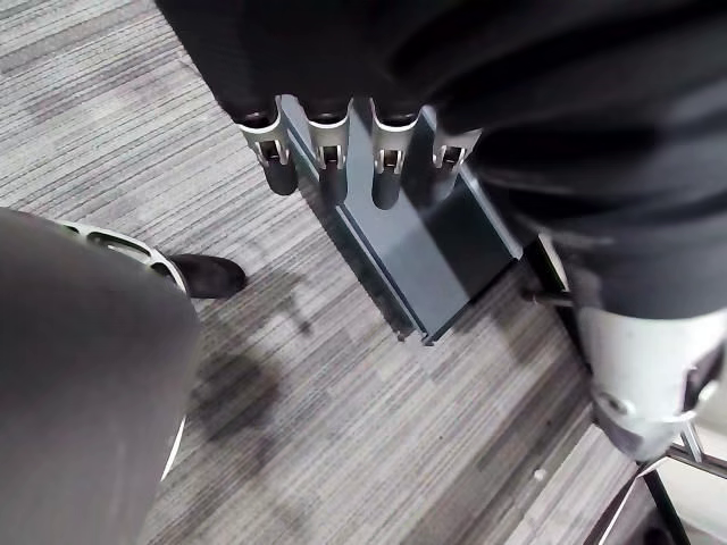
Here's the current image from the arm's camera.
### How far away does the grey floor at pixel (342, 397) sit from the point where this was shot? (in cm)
64.9

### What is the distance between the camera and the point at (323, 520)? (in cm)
62.1

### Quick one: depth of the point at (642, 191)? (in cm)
6.0

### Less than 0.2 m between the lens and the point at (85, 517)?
Yes.

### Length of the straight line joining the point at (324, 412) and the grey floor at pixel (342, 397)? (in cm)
4.2

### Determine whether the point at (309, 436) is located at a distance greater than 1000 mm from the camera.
No.

